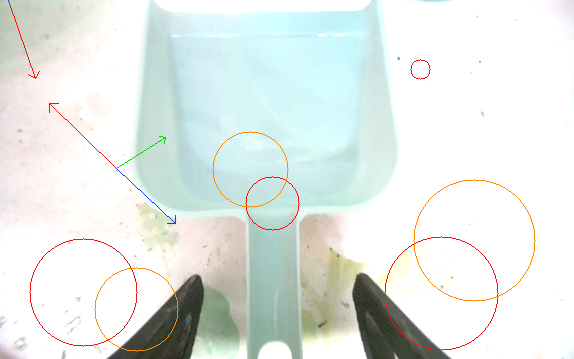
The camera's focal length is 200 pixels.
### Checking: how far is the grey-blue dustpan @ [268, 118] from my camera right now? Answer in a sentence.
It's roughly 114 mm from the lens.

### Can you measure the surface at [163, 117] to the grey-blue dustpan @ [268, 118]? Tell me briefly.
Around 58 mm.

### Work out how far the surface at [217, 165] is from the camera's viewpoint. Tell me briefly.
Estimated at 110 mm.

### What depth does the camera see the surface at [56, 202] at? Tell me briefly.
Approximately 105 mm.

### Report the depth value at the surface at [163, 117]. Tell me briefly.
Approximately 112 mm.

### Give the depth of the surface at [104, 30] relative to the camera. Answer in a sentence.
It's 116 mm away.

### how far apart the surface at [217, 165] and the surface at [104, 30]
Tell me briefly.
~99 mm

